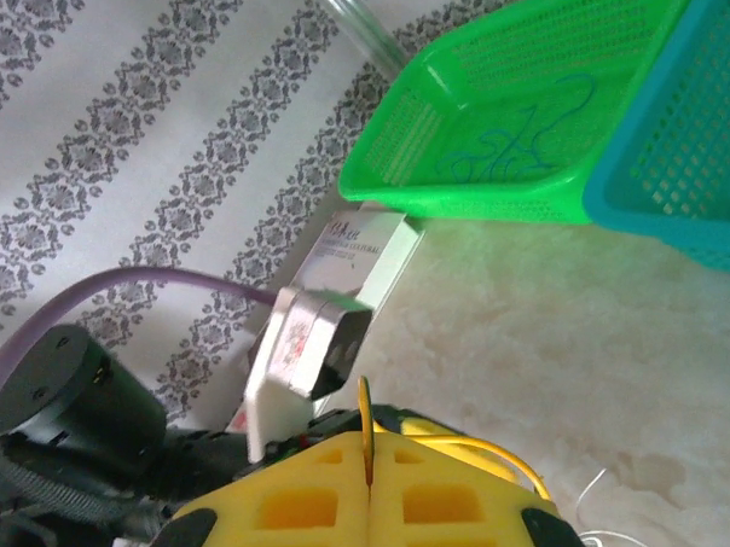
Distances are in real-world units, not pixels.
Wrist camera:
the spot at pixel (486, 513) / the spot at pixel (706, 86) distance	38 cm
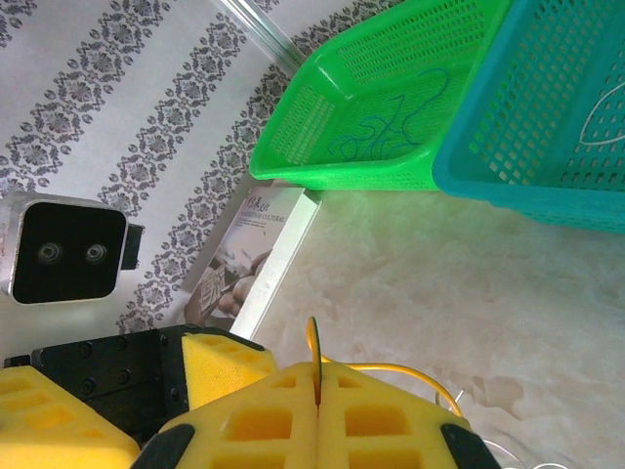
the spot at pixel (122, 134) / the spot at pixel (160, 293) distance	29 cm
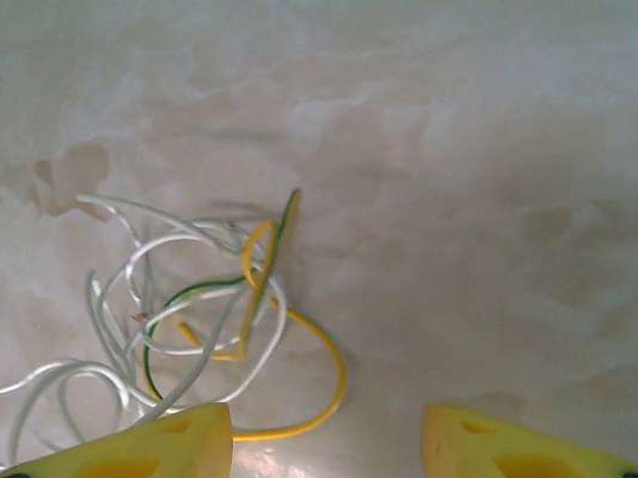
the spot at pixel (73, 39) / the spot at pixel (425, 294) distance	16 cm
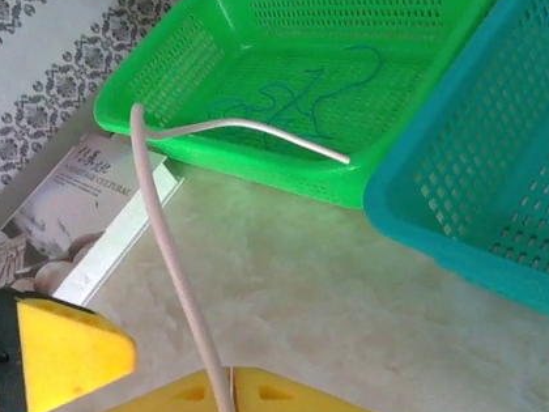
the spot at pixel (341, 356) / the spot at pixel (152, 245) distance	24 cm
